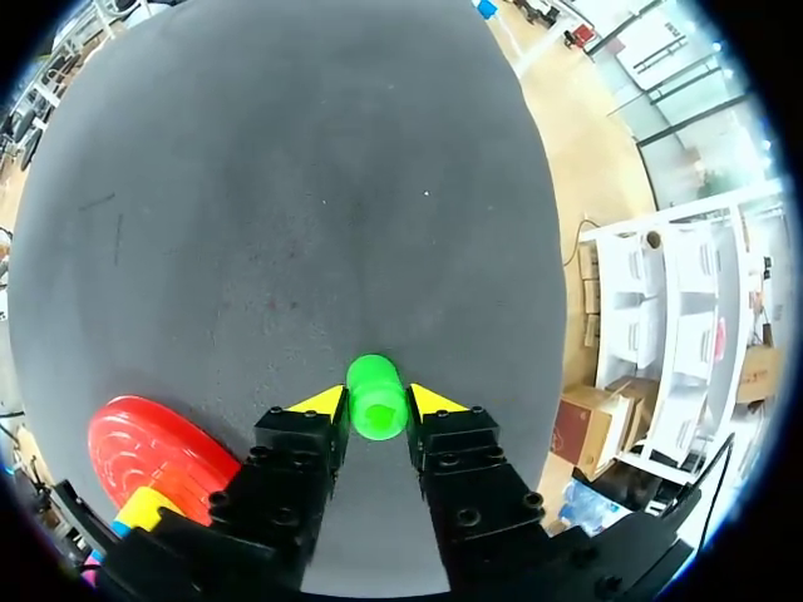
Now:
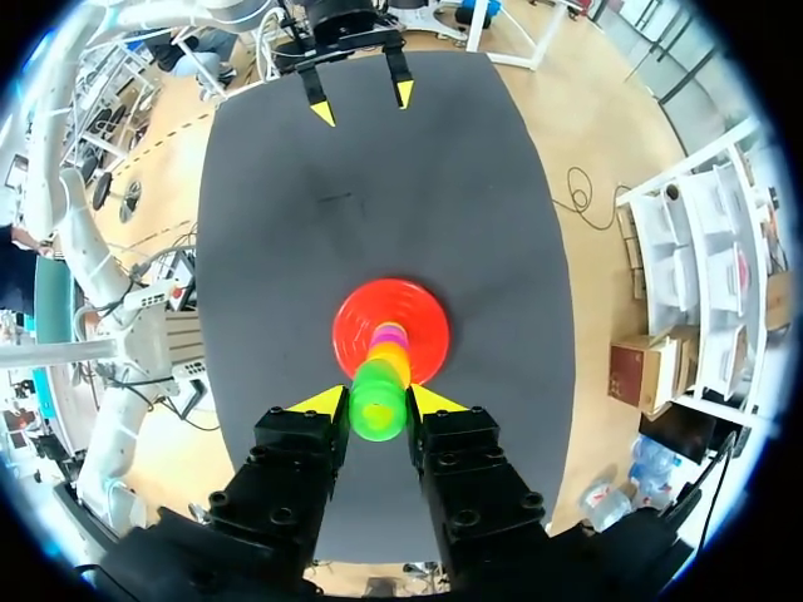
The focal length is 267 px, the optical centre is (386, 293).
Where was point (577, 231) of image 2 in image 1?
hidden
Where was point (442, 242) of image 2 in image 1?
[239, 338]
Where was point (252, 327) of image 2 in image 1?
out of view
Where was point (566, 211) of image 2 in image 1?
hidden
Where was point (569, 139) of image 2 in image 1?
hidden
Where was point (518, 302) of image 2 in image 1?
hidden
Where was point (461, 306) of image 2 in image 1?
hidden
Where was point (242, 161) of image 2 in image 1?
out of view
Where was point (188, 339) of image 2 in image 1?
out of view
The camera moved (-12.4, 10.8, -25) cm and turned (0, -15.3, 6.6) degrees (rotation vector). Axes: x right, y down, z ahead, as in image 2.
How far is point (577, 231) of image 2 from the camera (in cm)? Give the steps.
In image 1: hidden, so can't triangulate
Depth: about 105.5 cm
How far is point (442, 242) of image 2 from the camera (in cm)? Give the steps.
In image 1: (239, 338)
Lens distortion: too large to triangulate
Depth: about 39.3 cm
